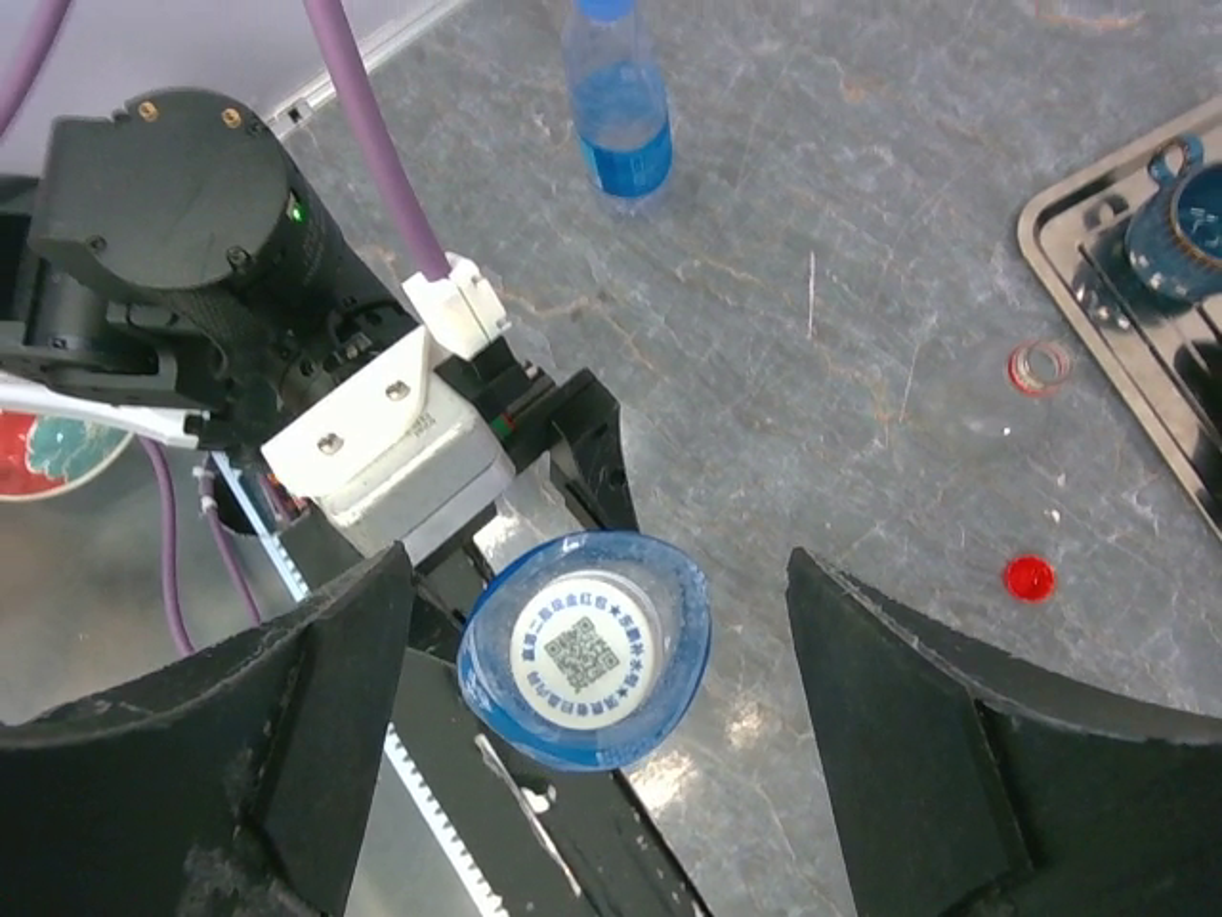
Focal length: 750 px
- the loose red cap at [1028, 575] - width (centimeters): 3.3
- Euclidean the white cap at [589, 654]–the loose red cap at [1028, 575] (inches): 18.4
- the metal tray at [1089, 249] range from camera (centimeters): 54.0
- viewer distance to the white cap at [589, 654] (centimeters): 14.4
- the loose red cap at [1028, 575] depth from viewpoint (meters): 0.507
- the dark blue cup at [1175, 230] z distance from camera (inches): 18.8
